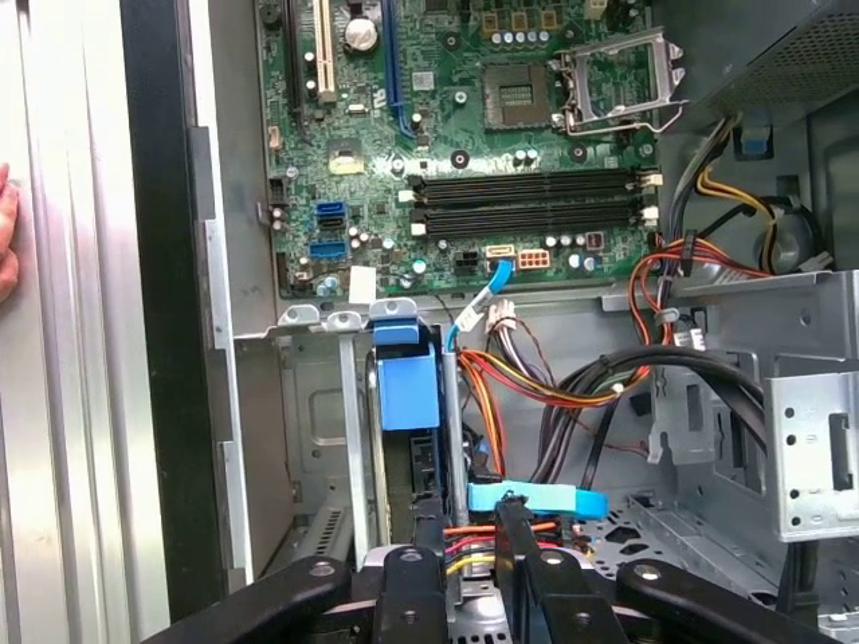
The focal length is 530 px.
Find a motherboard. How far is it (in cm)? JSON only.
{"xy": [446, 140], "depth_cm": 33.4}
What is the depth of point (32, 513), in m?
0.347
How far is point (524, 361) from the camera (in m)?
0.322
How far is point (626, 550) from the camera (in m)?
0.286
